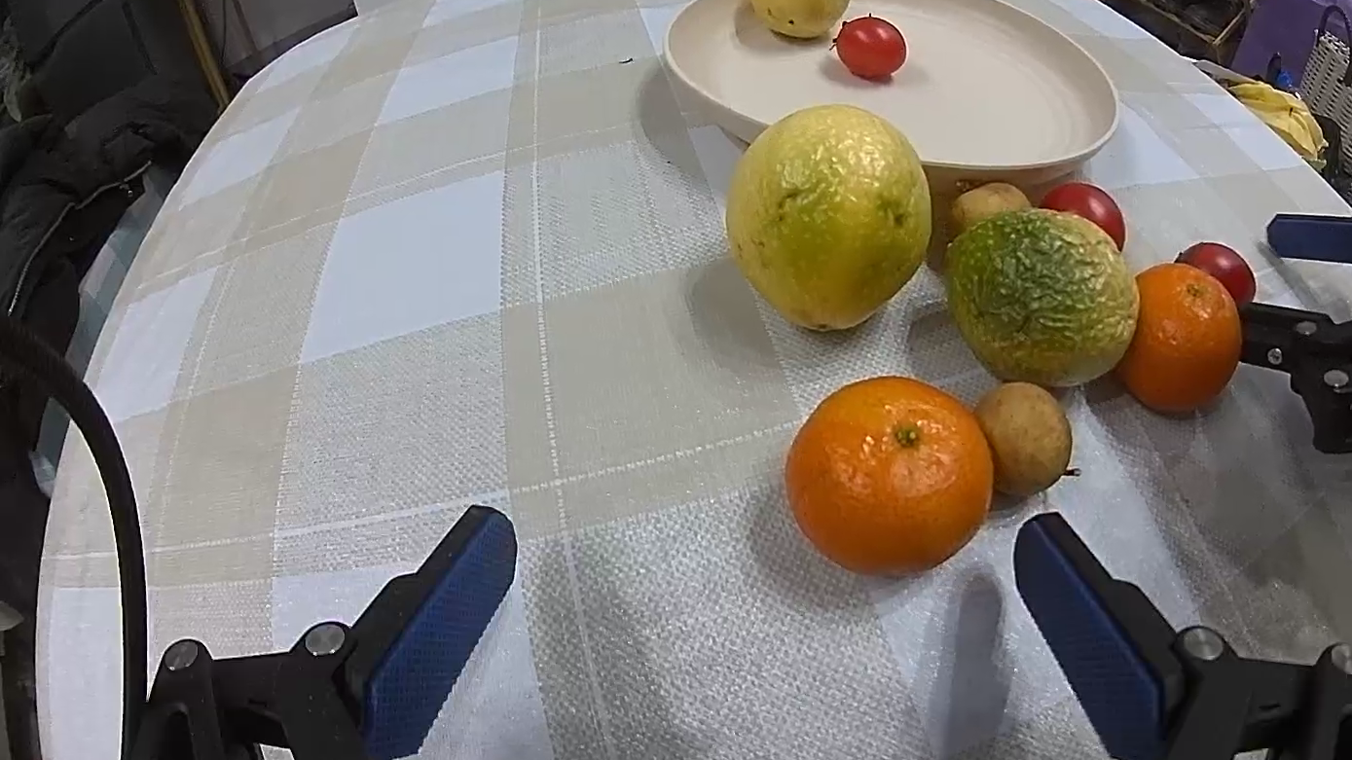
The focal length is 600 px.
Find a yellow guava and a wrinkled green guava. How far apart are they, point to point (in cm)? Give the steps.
Yellow guava: at (828, 216), depth ~ 13.0 cm
Wrinkled green guava: at (1042, 299), depth ~ 12.5 cm
Difference in the image plane ~ 5.2 cm
Depth difference = 13.0 - 12.5 = 0.5 cm
Straight-line distance = sqrt(difference in the image plane**2 + depth difference**2) = sqrt(5.2**2 + 0.5**2) = 5.2 cm
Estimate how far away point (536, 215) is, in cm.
19.5
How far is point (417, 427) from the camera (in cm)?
14.2
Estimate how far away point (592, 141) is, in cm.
22.3
